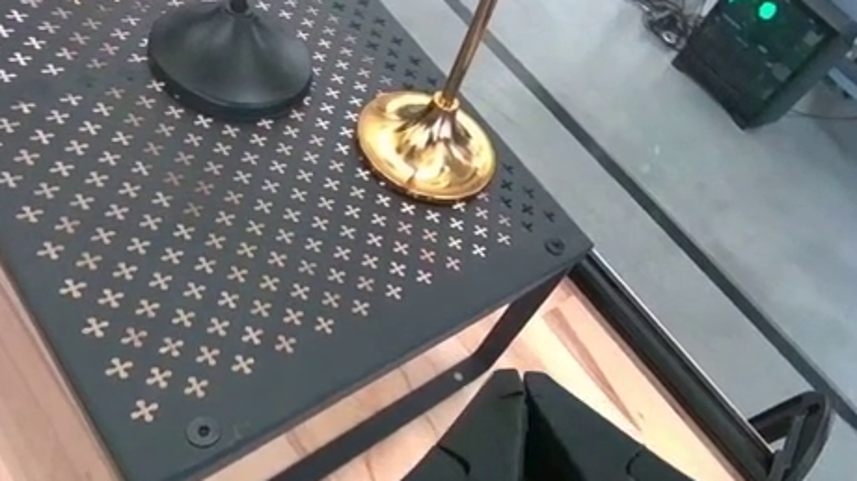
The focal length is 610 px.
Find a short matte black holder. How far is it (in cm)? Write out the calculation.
Pixel: (230, 64)
Opposite edges: (197, 5), (263, 118)
Apparent size = √((263 − 197)² + (118 − 5)²) = 131 px
Real size ≈ 5.3 cm
Depth = focal length × real size ÷ apparent size = 610 × 5.3 ÷ 131 = 24.7 cm
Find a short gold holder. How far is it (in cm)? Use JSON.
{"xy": [429, 150], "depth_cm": 26.0}
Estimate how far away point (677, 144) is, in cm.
231.4
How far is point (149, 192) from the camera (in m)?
0.21
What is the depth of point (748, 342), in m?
1.83
